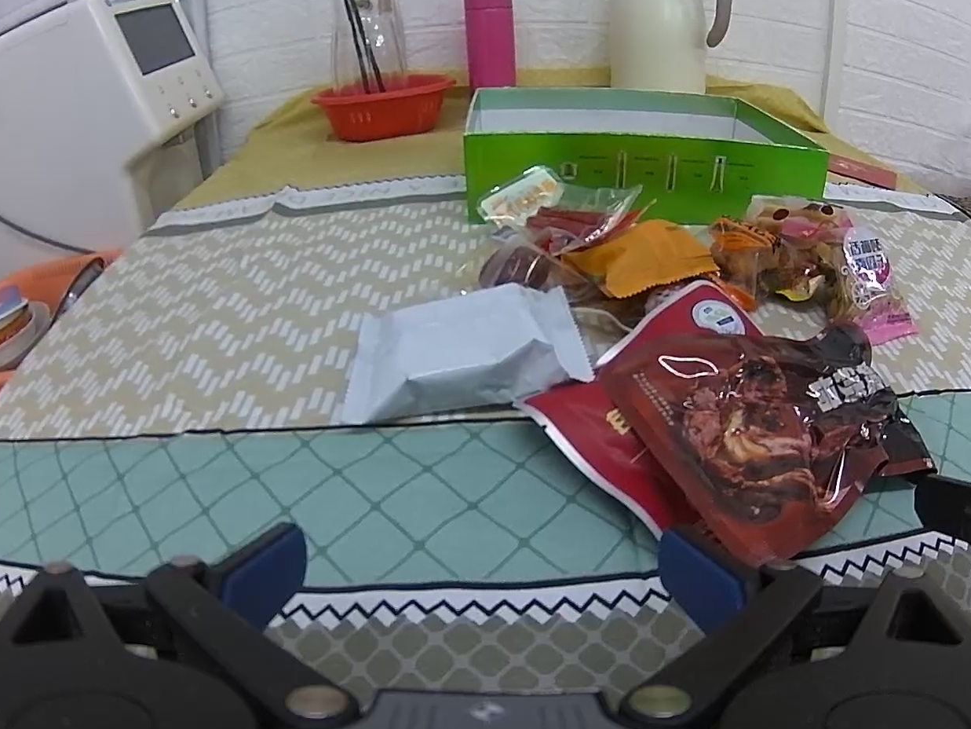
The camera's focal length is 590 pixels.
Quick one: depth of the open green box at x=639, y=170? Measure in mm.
About 382 mm.
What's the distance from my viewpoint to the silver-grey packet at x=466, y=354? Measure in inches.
Roughly 9.4 in.
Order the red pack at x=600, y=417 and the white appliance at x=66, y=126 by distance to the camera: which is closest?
Should be the red pack.
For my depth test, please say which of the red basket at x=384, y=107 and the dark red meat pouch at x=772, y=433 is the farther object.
The red basket, I'd say.
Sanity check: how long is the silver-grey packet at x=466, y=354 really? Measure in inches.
About 4.1 in.
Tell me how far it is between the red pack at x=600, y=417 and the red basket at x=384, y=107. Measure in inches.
Looks like 21.5 in.
